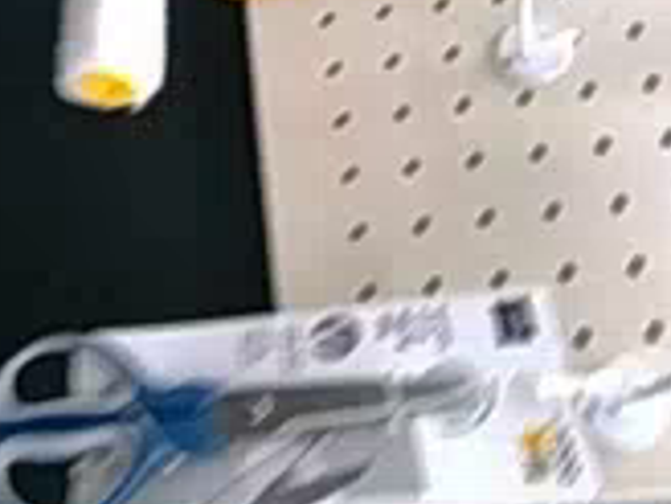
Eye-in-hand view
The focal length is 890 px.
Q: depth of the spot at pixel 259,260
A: 49.0 centimetres
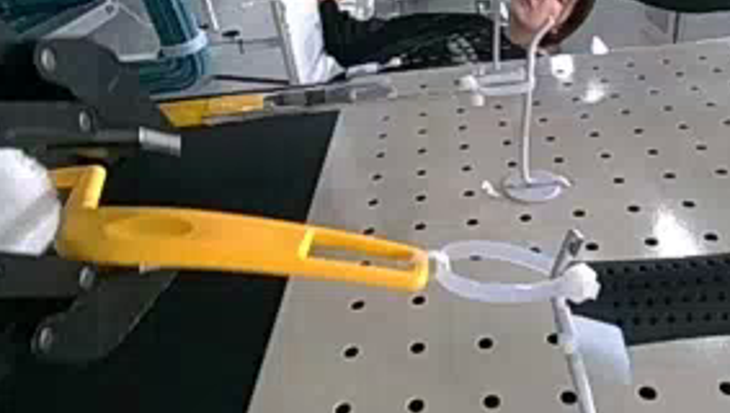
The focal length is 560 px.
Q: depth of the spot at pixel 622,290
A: 14.6 centimetres
